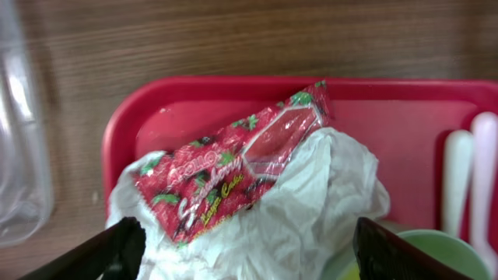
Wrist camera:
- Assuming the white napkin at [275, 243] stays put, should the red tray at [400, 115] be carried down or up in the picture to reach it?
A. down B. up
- A.
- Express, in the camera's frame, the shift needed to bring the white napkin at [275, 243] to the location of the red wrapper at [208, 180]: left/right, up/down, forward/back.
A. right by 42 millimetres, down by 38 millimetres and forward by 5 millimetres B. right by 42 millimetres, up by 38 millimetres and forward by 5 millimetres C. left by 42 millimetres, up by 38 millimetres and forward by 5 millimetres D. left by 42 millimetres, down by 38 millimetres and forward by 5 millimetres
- C.
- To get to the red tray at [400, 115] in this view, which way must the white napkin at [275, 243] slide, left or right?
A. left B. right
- B.
